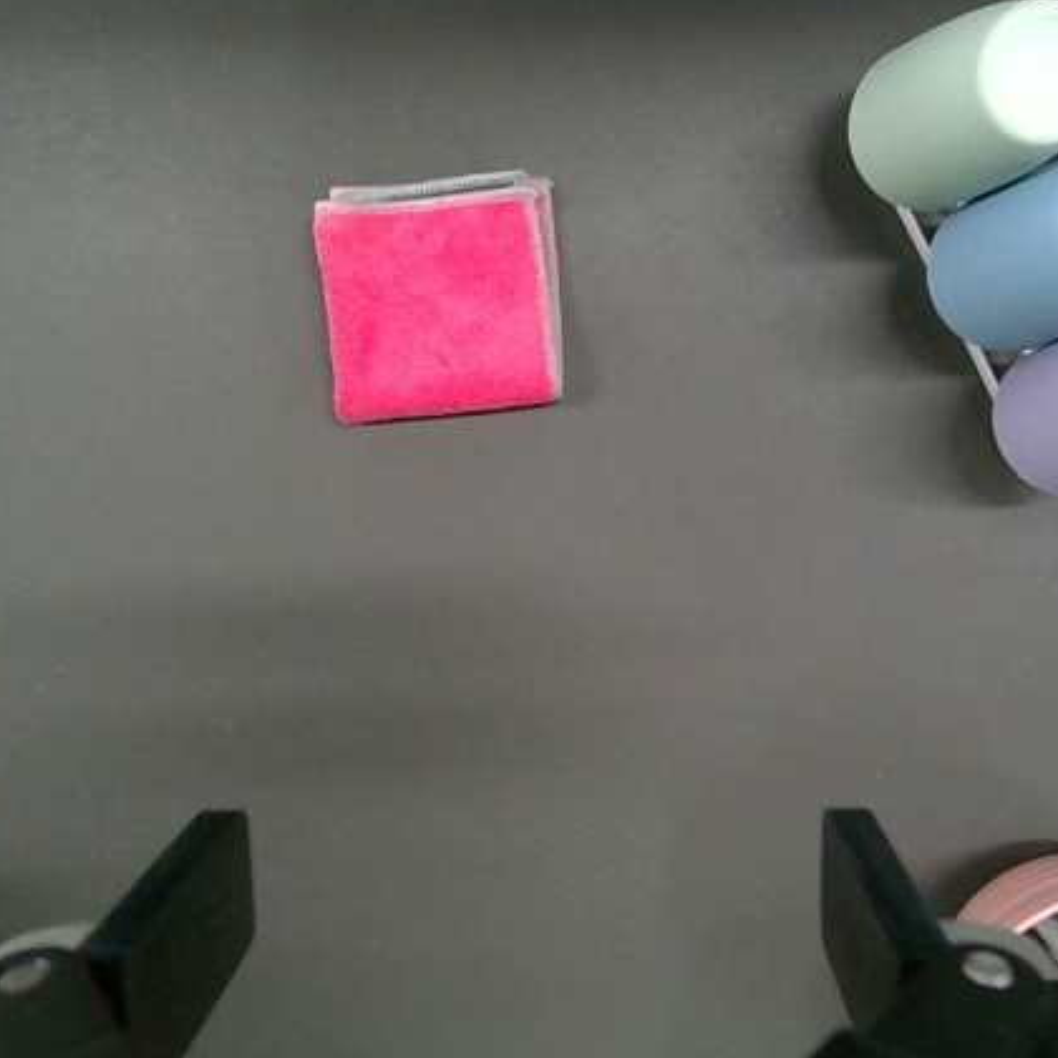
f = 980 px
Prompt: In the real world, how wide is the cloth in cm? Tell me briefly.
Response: Looks like 12.3 cm.

